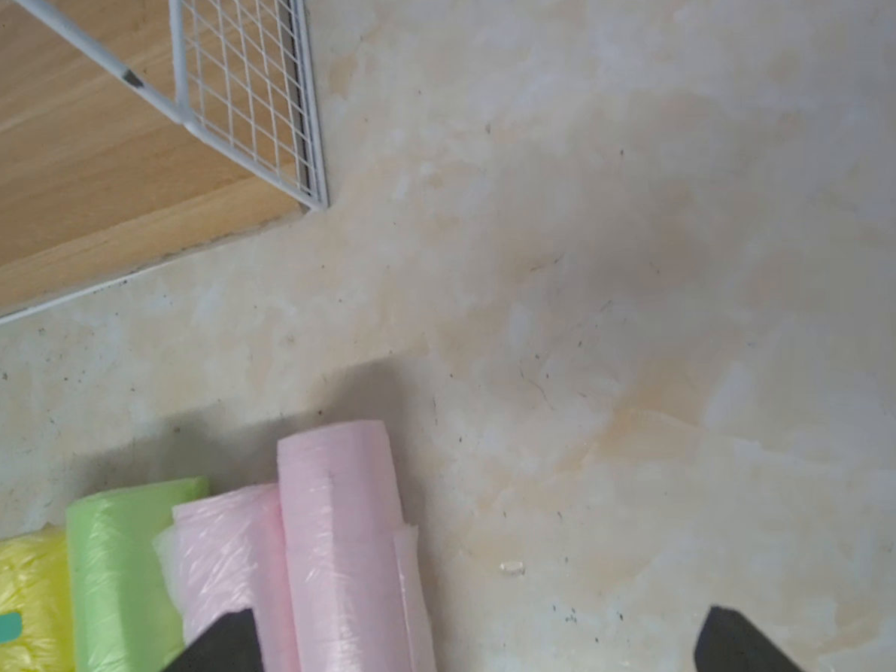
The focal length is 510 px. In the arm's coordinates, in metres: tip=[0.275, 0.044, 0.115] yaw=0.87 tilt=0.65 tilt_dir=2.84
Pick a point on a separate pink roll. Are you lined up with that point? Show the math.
Separate pink roll: at (365, 633)
Spot straight below the gripper: (563, 513)
Gap right in the image ≈ -0.064 m
Gap up in the image ≈ -0.036 m
Image right, in the arm's axes = (cos(yaw), sin(yaw)) = (cos(0.87), sin(0.87)) = (0.645, 0.764)
Image up, in the arm's axes = (-sin(yaw), cos(yaw)) = (-0.764, 0.645)
Move = gap right · image right + gap up · image up = -0.064 · (0.645, 0.764) + (-0.036) · (-0.764, 0.645) = (-0.014, -0.072) m
Target = tip + move = (0.275, 0.044) + (-0.014, -0.072) = (0.261, -0.028) m
Distance to move = √((-0.014)² + (-0.072)²) = 0.073 m
Lined up (within 0.02 m)? 0.073 ≥ 0.02, so no
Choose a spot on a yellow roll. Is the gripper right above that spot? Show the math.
Yellow roll: at (19, 567)
Spot straight below the gripper: (563, 513)
Gap right in the image ≈ -0.216 m
Gap up in the image ≈ -0.026 m
Image right, in the arm's axes = (cos(yaw), sin(yaw)) = (cos(0.87), sin(0.87)) = (0.645, 0.764)
Image up, in the arm's axes = (-sin(yaw), cos(yaw)) = (-0.764, 0.645)
Move = gap right · image right + gap up · image up = -0.216 · (0.645, 0.764) + (-0.026) · (-0.764, 0.645) = (-0.119, -0.182) m
Target = tip + move = (0.275, 0.044) + (-0.119, -0.182) = (0.156, -0.138) m
Distance to move = √((-0.119)² + (-0.182)²) = 0.217 m
Lined up (within 0.02 m)? 0.217 ≥ 0.02, so no
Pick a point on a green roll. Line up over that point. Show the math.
Green roll: at (124, 615)
Spot straight below the gripper: (563, 513)
Gap right in the image ≈ -0.162 m
Gap up in the image ≈ -0.037 m
Image right, in the arm's axes = (cos(yaw), sin(yaw)) = (cos(0.87), sin(0.87)) = (0.645, 0.764)
Image up, in the arm's axes = (-sin(yaw), cos(yaw)) = (-0.764, 0.645)
Move = gap right · image right + gap up · image up = -0.162 · (0.645, 0.764) + (-0.037) · (-0.764, 0.645) = (-0.076, -0.148) m
Target = tip + move = (0.275, 0.044) + (-0.076, -0.148) = (0.199, -0.104) m
Distance to move = √((-0.076)² + (-0.148)²) = 0.166 m
Lined up already (within 0.02 m)? 0.166 ≥ 0.02, so no
